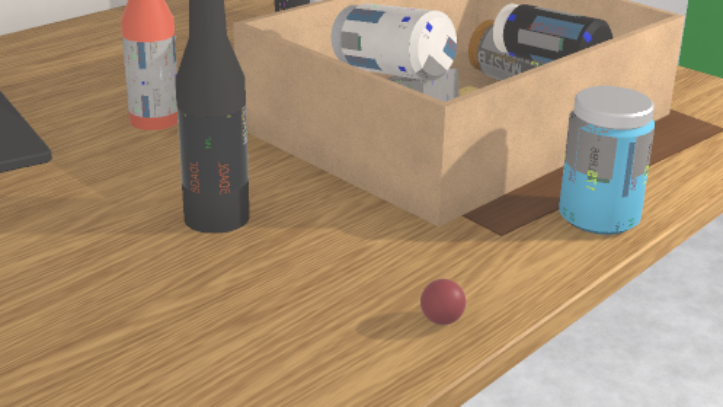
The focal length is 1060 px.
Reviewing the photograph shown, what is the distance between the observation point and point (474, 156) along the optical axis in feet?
3.224

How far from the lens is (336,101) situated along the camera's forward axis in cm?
103.1

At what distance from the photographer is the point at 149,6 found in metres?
1.109

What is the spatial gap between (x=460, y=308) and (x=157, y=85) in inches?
18.83

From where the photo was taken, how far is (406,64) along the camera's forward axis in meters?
1.022

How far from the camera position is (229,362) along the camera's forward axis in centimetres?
79.9

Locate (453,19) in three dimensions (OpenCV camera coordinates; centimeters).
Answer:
(11.7, -23.6, 135.1)

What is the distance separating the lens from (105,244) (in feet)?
3.111

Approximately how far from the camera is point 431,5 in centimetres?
131.2

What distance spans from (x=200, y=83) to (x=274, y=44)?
7.42 inches

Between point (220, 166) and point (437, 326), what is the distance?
9.60 inches

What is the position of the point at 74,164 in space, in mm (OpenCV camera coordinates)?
(-289, -39, 1087)

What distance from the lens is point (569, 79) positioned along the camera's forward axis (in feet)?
3.445
